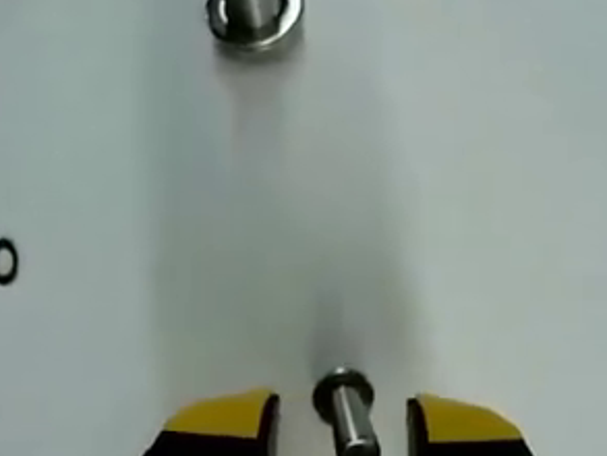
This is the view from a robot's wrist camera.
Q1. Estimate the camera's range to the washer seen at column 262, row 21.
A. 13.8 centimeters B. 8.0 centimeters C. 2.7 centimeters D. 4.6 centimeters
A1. A.

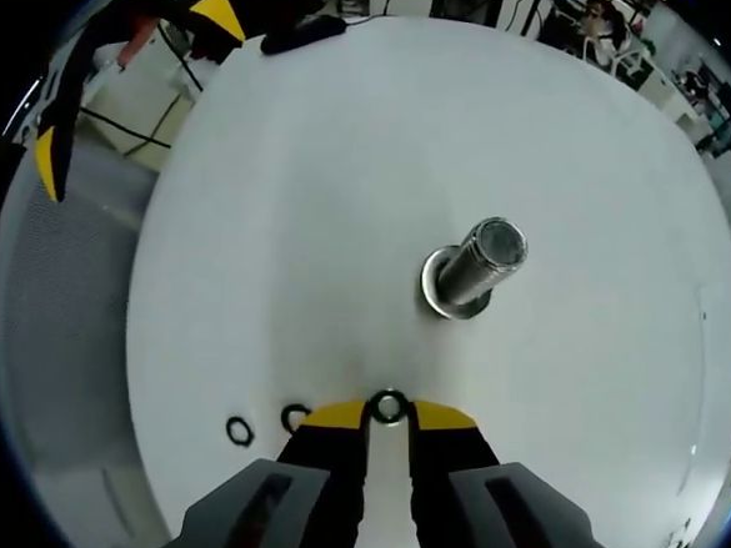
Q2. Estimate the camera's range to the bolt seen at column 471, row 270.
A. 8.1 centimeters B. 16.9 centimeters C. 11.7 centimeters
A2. A.

